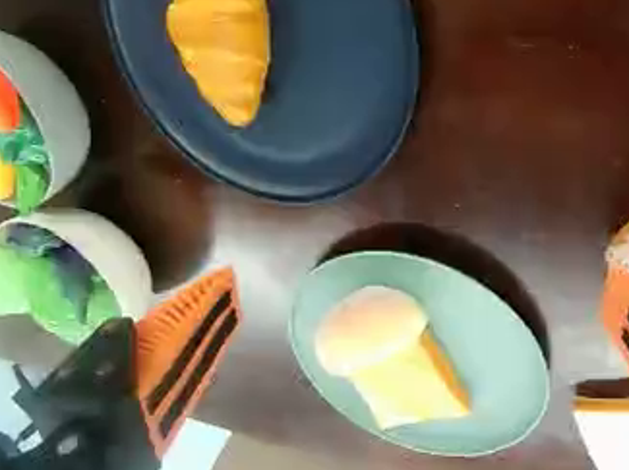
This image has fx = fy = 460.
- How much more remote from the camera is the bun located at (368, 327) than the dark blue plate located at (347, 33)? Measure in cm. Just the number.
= 7.5
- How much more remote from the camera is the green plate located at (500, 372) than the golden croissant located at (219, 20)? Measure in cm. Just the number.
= 9.5
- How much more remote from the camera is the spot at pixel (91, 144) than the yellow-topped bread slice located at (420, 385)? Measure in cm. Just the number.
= 7.3
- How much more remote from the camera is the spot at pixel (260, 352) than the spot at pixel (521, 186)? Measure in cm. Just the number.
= 25.3
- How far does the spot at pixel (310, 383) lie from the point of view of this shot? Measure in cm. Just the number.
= 55.1
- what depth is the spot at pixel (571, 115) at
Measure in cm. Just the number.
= 26.5
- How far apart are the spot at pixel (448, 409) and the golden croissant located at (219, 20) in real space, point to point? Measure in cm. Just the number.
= 37.9
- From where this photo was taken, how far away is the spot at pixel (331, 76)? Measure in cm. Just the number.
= 33.1
